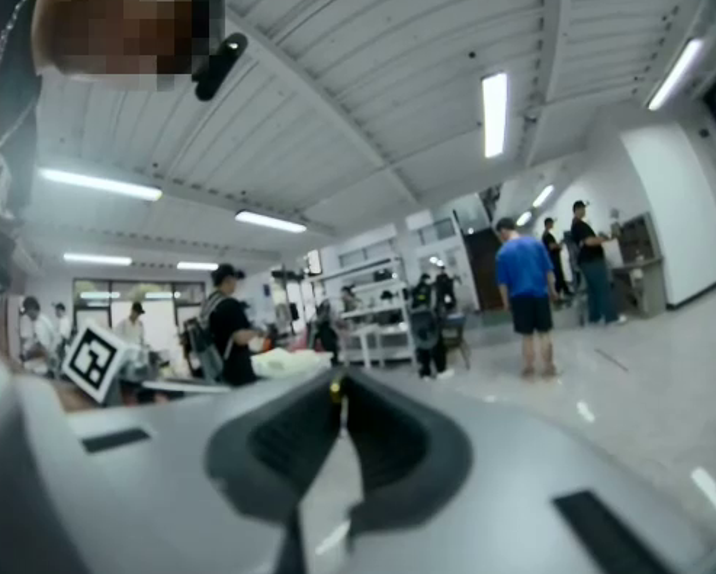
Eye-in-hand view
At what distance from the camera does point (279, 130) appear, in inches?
around 68.2 inches
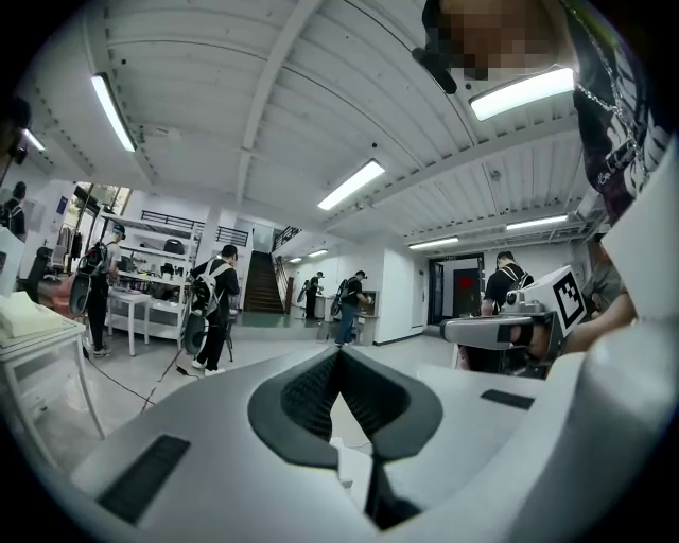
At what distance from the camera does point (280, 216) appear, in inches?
around 135.0 inches
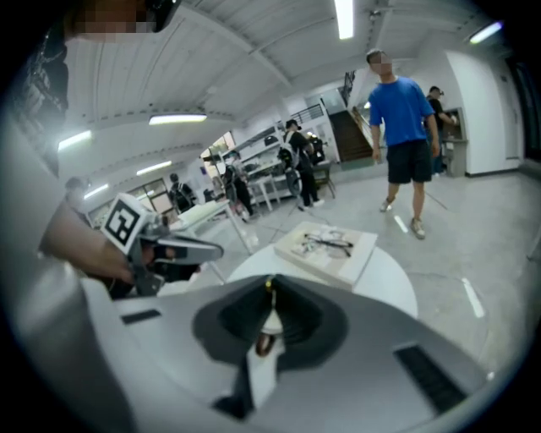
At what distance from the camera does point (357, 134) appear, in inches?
around 175.4 inches
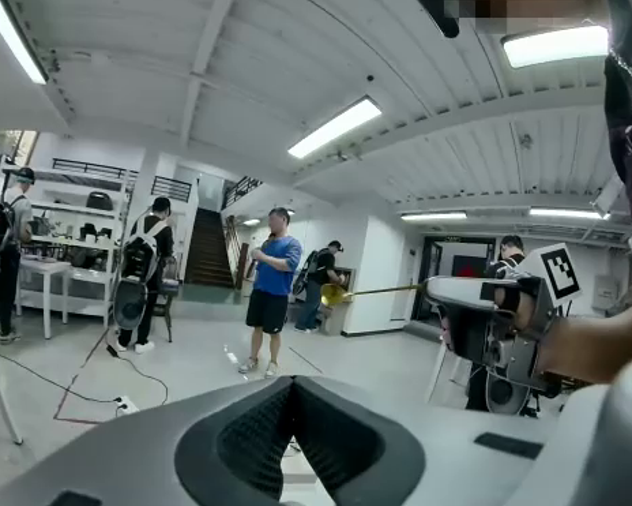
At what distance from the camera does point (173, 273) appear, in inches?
around 171.4 inches
